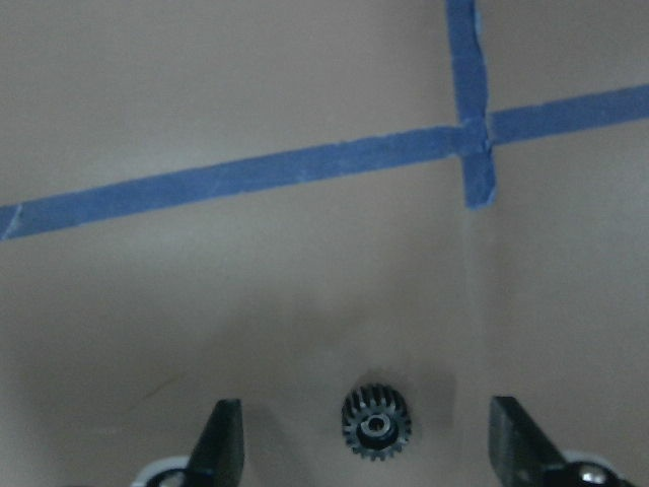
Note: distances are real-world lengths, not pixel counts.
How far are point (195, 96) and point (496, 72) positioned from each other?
0.087 metres

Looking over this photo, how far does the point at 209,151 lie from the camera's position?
13.8cm

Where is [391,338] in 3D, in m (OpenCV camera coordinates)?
(0.021, 0.030, 0.152)

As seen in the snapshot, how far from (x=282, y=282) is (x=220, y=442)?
49 millimetres

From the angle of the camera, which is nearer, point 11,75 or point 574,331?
point 11,75

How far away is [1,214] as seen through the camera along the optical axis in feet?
0.459

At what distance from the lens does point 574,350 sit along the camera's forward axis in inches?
6.10

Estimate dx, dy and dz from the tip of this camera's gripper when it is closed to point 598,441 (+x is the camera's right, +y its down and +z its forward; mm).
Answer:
(82, 11, 2)

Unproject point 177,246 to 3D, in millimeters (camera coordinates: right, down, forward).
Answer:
(-45, 0, 143)

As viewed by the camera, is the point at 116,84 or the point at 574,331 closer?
the point at 116,84

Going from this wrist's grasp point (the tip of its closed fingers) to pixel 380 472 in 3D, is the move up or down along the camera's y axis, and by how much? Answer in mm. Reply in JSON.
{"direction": "down", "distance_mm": 21}

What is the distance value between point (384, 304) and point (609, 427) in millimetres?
91

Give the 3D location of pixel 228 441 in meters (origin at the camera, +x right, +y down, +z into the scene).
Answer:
(-0.027, 0.053, 0.127)

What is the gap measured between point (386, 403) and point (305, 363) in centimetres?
2.9

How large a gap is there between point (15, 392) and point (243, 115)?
0.115 m

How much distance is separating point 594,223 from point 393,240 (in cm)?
6.3

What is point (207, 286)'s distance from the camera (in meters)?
0.146

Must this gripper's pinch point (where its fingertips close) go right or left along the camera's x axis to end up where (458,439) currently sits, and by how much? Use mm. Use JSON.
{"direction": "right", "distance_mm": 32}

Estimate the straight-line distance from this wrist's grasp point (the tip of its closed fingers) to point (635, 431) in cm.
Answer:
9.5

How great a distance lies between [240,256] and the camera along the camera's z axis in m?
0.145

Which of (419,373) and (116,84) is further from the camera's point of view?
(419,373)

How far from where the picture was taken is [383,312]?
0.492ft

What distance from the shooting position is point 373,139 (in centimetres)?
13.9

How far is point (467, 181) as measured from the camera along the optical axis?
14.2 centimetres

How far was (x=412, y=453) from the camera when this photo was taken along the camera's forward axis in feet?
0.527
